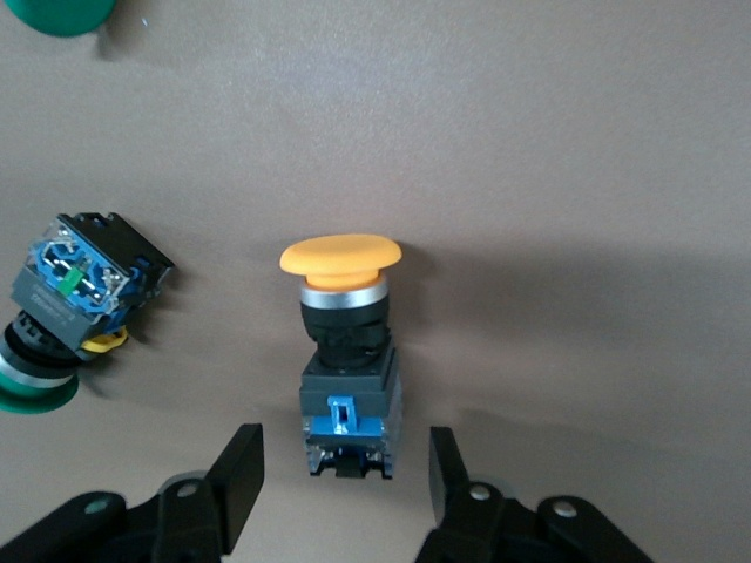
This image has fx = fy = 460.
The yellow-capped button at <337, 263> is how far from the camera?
Around 139 millimeters.
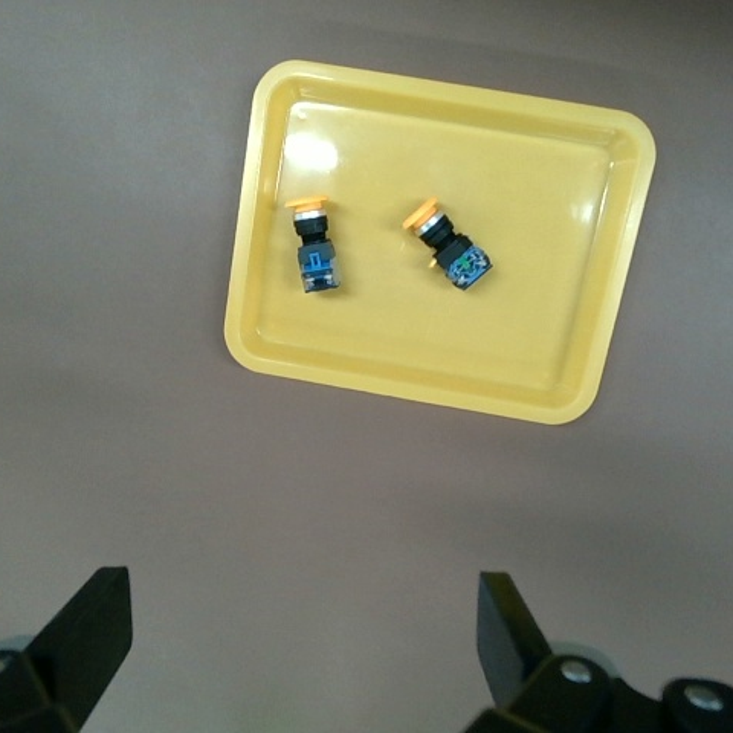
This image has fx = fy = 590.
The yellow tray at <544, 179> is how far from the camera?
Around 511 millimeters.
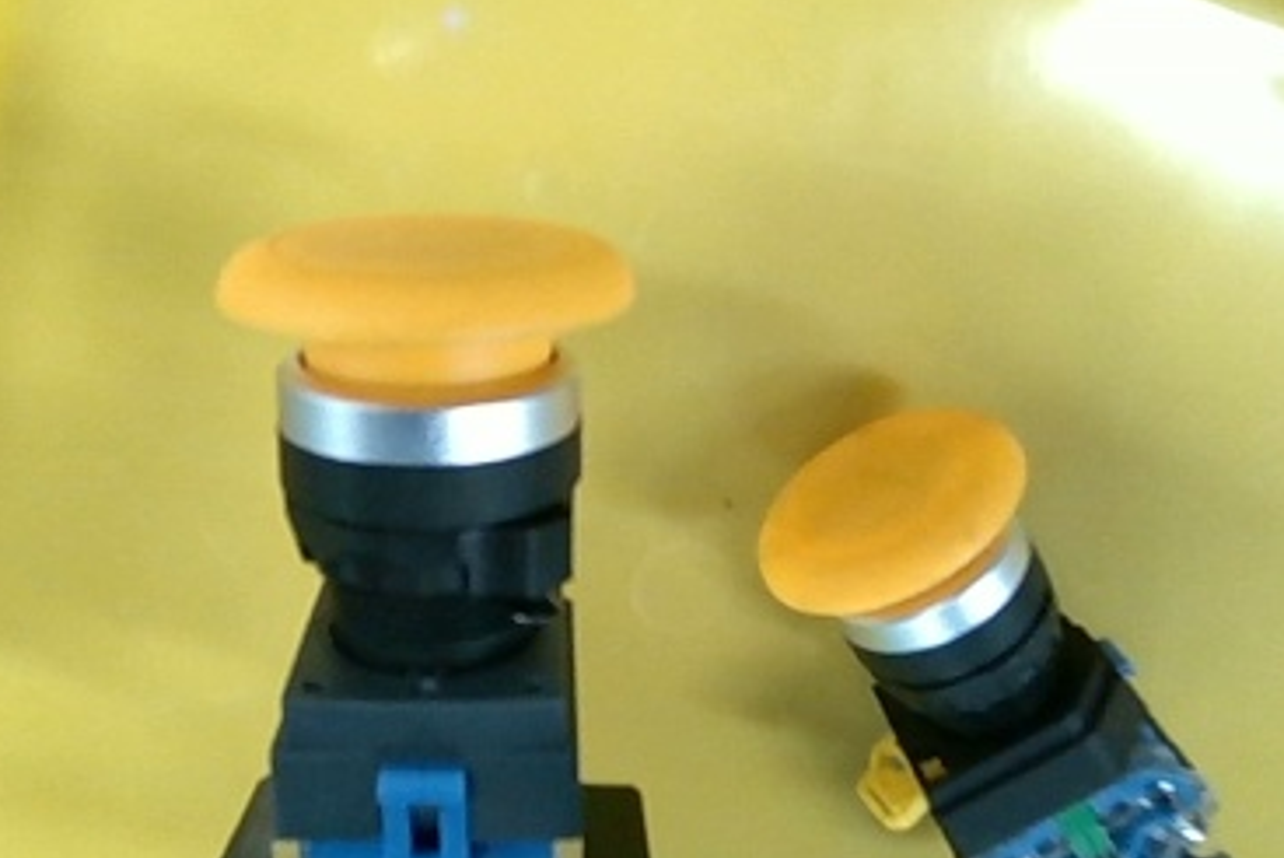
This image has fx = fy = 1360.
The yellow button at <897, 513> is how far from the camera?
Around 181 millimeters.
